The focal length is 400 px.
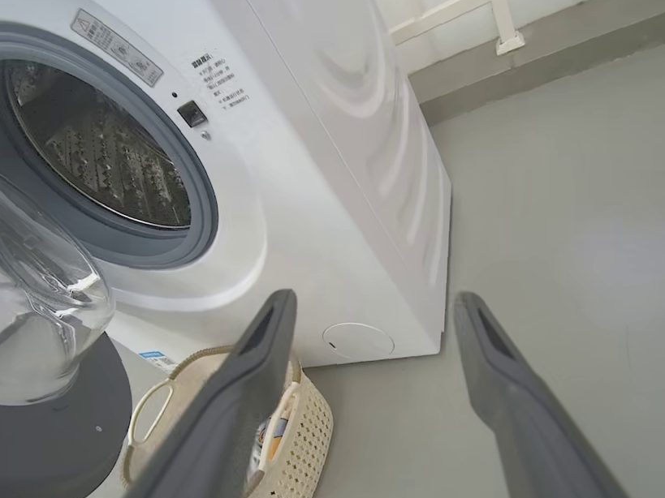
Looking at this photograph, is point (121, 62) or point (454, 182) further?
point (454, 182)

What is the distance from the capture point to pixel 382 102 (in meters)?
0.53

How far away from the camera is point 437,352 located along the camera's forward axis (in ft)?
1.81

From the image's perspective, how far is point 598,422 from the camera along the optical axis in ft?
1.38

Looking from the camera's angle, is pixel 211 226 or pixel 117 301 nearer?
pixel 211 226

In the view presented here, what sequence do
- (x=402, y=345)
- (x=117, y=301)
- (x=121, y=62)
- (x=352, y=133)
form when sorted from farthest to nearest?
(x=117, y=301) > (x=402, y=345) > (x=352, y=133) > (x=121, y=62)

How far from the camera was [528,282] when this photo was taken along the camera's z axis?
586 millimetres

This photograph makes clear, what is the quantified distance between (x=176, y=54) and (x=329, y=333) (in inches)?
15.55

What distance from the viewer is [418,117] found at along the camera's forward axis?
0.67 meters

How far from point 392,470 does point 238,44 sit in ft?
1.67

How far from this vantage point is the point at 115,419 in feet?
1.38

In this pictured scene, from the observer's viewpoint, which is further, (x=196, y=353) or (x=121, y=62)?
(x=196, y=353)

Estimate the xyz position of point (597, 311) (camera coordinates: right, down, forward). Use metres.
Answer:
(0.347, 0.082, 0.501)

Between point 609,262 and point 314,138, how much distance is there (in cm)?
45.5

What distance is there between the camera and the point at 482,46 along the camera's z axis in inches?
40.84

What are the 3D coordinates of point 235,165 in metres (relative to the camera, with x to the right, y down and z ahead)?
(-0.097, -0.084, 0.407)

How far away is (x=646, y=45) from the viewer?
32.20 inches

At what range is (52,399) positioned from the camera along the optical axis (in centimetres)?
37.5

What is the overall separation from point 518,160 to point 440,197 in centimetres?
22.4

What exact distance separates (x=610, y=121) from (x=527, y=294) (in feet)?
1.41

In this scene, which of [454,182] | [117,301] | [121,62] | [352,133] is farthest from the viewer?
[454,182]

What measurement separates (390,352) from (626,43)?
34.58 inches

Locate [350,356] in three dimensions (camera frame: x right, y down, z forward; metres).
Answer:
(0.028, 0.164, 0.616)
